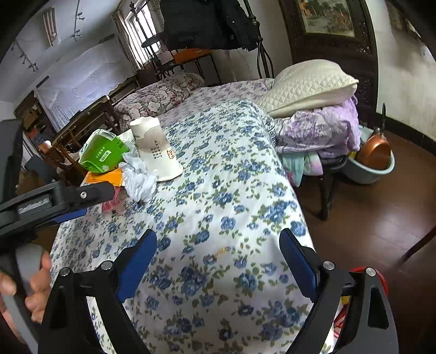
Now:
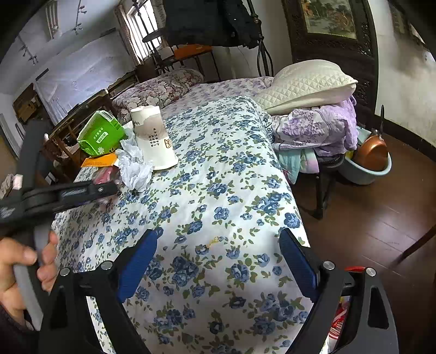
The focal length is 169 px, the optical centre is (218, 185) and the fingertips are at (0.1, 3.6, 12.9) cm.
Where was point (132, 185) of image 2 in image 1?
[137, 196]
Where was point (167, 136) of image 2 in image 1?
[169, 146]
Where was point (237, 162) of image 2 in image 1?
[242, 170]
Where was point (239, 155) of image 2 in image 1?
[243, 162]
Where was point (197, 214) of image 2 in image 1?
[204, 224]
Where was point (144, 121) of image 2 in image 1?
[144, 134]
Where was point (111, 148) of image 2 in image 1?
[115, 165]
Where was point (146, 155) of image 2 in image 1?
[150, 166]
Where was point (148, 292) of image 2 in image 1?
[158, 301]
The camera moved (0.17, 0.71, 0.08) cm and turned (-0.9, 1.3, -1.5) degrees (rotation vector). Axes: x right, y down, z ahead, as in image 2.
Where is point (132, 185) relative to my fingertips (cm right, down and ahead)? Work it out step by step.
Same point in image 1: (137, 196)
Lens distortion: small
With the camera's turn undone = (137, 196) rotated by (0.9, -1.3, 1.5) degrees = (132, 191)
Disparity in y = 191 - 185 = 6 px, too small to triangulate
Estimated depth: about 18.1 cm
Right of the camera: about -10.2 cm
Down from the camera: about -0.1 cm
Offset = (right, down, depth) - fingertips = (-10.2, -0.1, 18.1) - (0.1, 3.6, 12.9) = (-10.3, -3.7, 5.2) cm
Would closing now pinch that exact spot? no
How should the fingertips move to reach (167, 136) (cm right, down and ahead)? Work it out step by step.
Same point in image 1: (169, 146)
Lens distortion: small
With the camera's turn undone = (169, 146) rotated by (0.9, -1.3, 1.5) degrees = (166, 142)
Disparity in y = 142 - 136 = 6 px, too small to triangulate
Estimated depth: about 20.7 cm
Right of the camera: about -6.7 cm
Down from the camera: about -6.5 cm
Offset = (right, down, depth) - fingertips = (-6.7, -6.5, 20.7) - (0.1, 3.6, 12.9) = (-6.8, -10.1, 7.8) cm
Would closing now pinch that exact spot? no
